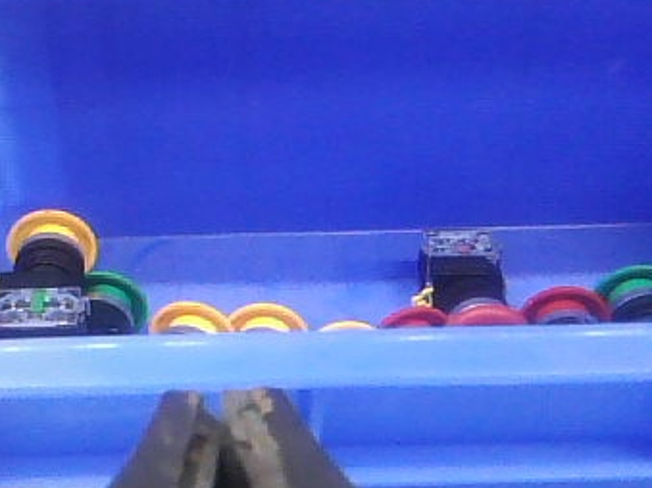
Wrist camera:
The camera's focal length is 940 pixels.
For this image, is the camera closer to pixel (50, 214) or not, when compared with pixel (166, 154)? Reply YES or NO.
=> YES
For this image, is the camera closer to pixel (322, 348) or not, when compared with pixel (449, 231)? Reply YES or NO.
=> YES
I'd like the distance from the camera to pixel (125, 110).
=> about 45.9 cm
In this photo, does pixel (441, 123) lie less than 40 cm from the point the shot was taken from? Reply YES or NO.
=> NO
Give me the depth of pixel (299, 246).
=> about 49.9 cm
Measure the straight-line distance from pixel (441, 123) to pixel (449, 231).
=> about 5.6 cm
